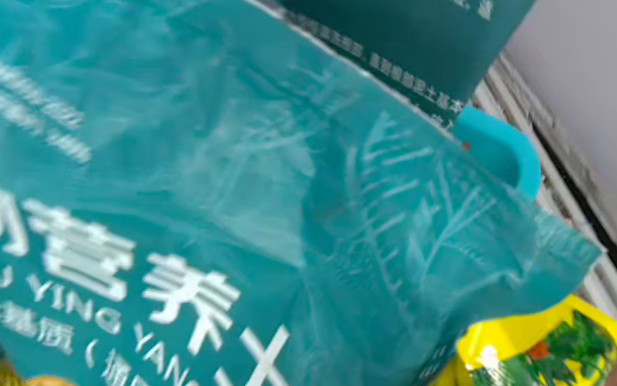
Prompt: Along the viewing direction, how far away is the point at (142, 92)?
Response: 14.5 centimeters

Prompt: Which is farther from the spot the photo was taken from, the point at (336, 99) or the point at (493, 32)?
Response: The point at (493, 32)

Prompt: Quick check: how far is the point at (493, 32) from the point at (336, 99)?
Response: 7.7 centimeters

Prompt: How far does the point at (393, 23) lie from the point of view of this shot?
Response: 19.3 centimeters

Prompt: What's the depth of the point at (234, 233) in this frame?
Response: 14.0 centimeters

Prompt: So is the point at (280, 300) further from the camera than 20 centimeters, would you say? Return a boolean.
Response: False

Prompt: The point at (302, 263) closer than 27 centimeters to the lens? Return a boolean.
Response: True

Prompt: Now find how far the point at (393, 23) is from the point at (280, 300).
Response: 10.7 centimeters

